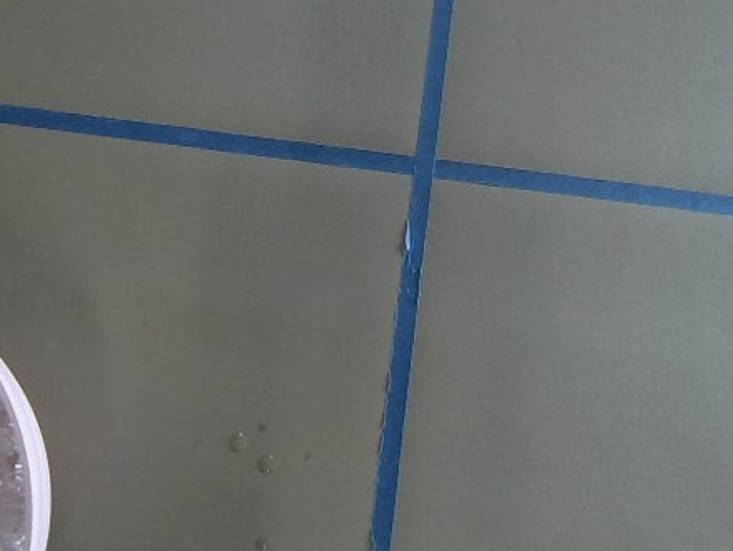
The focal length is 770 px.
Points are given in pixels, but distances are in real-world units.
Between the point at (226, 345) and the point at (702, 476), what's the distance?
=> 9.4 inches
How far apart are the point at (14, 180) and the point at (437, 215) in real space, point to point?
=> 8.5 inches
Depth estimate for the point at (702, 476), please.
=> 14.8 inches
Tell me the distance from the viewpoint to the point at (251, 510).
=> 14.2 inches
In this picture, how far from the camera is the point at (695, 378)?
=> 15.1 inches
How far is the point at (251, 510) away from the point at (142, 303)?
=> 4.5 inches
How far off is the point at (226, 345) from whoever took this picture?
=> 14.7 inches
